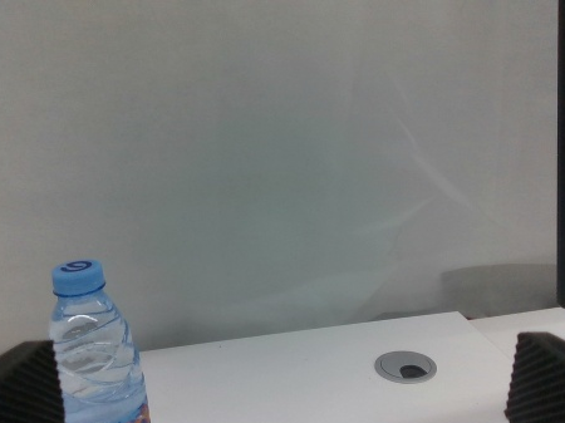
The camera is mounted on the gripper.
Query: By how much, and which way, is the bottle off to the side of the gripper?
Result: Left: 10.9cm
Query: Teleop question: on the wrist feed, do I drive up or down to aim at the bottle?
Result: Down
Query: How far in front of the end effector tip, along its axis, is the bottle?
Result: About 19.4cm
